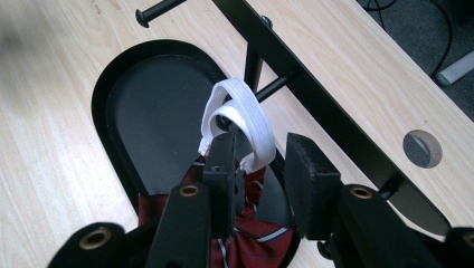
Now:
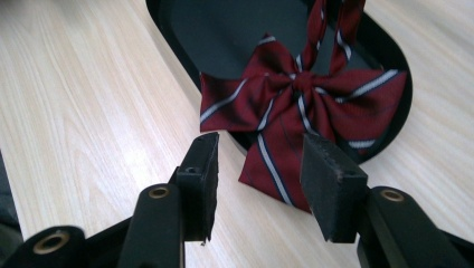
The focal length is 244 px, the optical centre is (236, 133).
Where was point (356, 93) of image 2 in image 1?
[259, 238]
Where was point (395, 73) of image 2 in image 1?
[285, 230]
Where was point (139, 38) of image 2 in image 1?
[84, 134]
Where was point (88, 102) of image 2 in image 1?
[29, 201]
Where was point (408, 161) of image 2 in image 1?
out of view
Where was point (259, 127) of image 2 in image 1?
hidden
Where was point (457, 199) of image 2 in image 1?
out of view
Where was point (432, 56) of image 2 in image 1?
hidden
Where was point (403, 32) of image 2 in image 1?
hidden
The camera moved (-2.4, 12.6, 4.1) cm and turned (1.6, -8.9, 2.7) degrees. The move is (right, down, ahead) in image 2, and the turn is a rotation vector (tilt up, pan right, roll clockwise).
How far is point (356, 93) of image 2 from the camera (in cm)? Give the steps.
Same point in image 1: (259, 238)
Lens distortion: small
Corrected for the turn = (259, 238) rotated by (-1.6, 8.9, -2.7) degrees = (304, 247)
Shift in y = 247 - 93 = 154 px
Pixels from centre = 247 - 133 = 114 px
Depth = (focal length * move down - pixels from centre * move ahead) / shift = (244 * 12.6 - 114 * 4.1) / 154 = (3074.4 - 467.4) / 154 = 2607 / 154 = 16.9 cm
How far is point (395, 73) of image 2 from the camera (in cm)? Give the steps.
Same point in image 1: (285, 230)
Lens distortion: small
Corrected for the turn = (285, 230) rotated by (-1.6, 8.9, -2.7) degrees = (332, 239)
Shift in y = 239 - 73 = 166 px
Pixels from centre = 239 - 133 = 106 px
Depth = (focal length * move down - pixels from centre * move ahead) / shift = (244 * 12.6 - 106 * 4.1) / 166 = (3074.4 - 434.6) / 166 = 2639.8 / 166 = 15.9 cm
